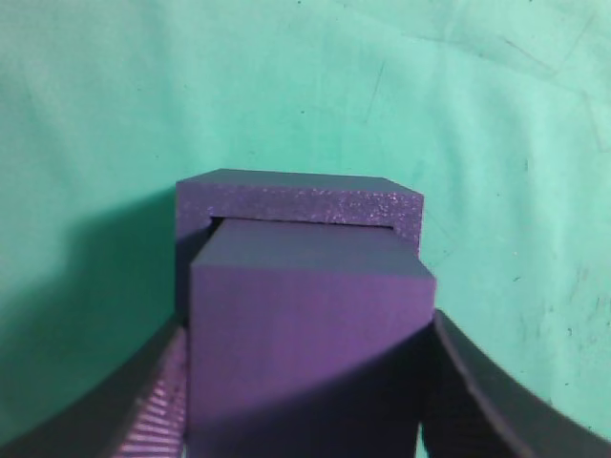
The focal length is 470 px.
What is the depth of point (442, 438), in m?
0.098
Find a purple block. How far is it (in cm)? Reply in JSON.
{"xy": [300, 302], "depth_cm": 10.1}
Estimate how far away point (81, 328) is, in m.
0.239
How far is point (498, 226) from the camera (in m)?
0.247
